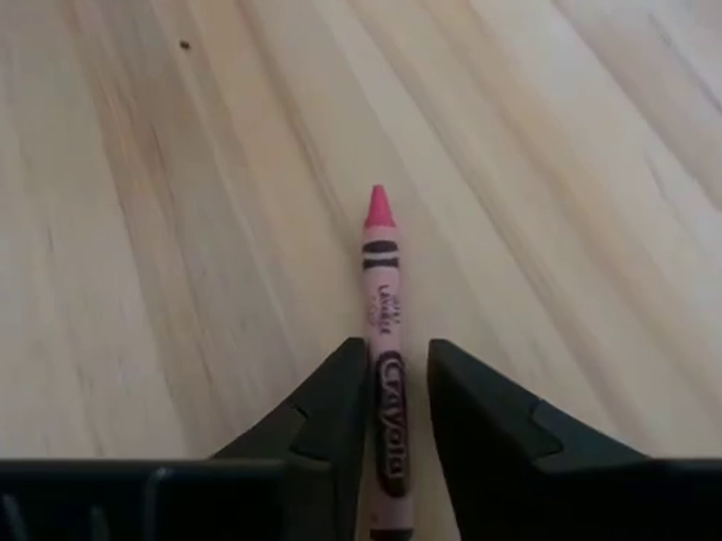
> Say how far the surface at [21, 39] is from the pink crayon located at [382, 325]. A rough figure will do.
130 millimetres
> Guess how far the pink crayon located at [382, 325] is from the lens. A rough figure will do.
107 millimetres
> which one is more distant the surface at [501, 358] or the surface at [21, 39]
the surface at [21, 39]
> how far is the surface at [30, 47] from the surface at [65, 125] in real life
A rough figure will do.
30 millimetres
> How far does the surface at [501, 358] sit from the surface at [644, 215]? A rough figure will do.
54 millimetres
